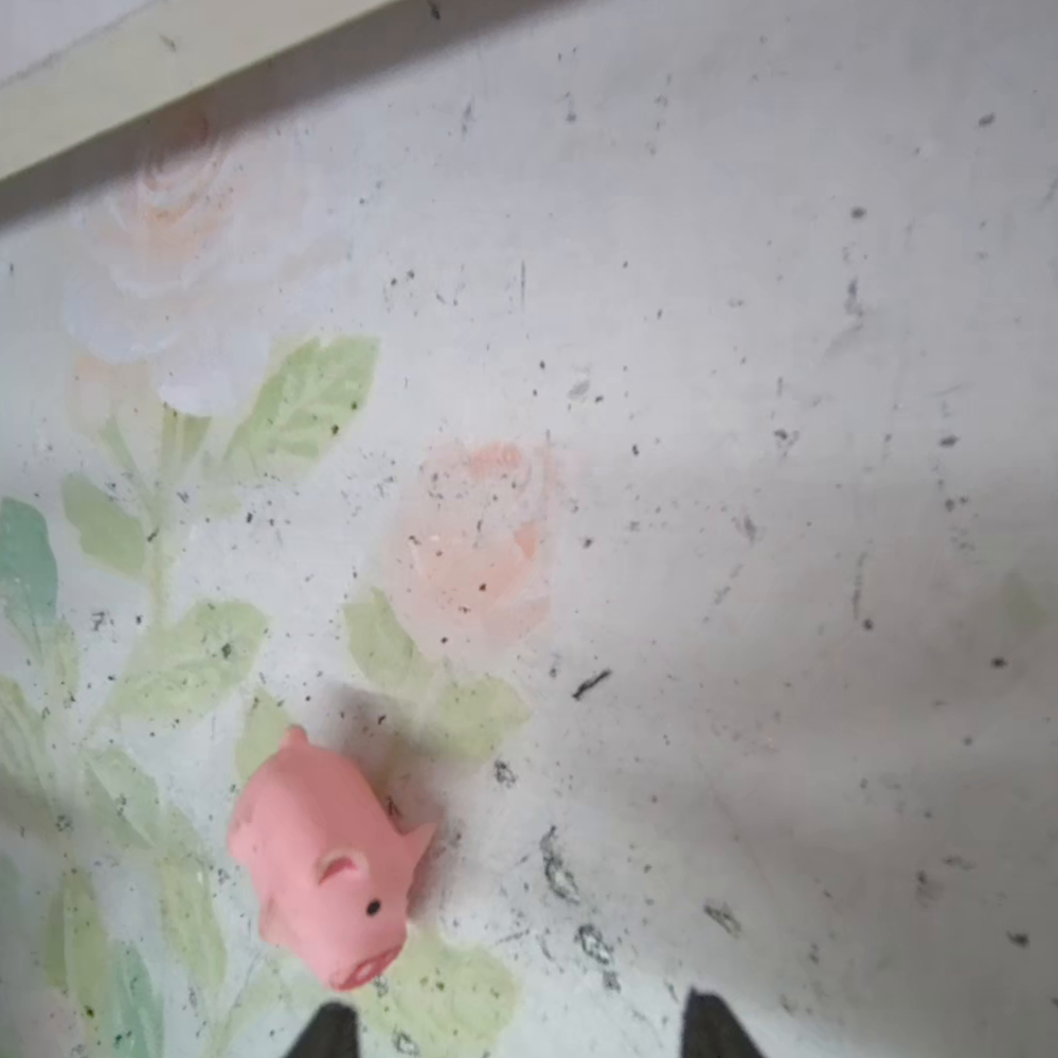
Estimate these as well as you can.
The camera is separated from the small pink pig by 14.2 cm.
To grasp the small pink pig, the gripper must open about 4.3 cm.
